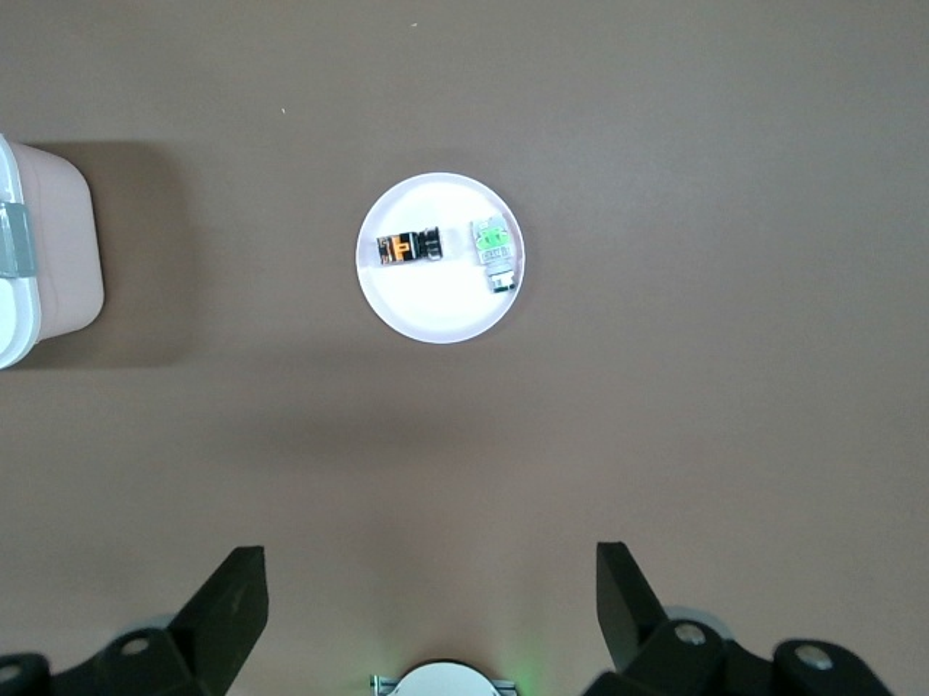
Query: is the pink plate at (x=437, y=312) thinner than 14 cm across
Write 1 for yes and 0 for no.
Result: 0
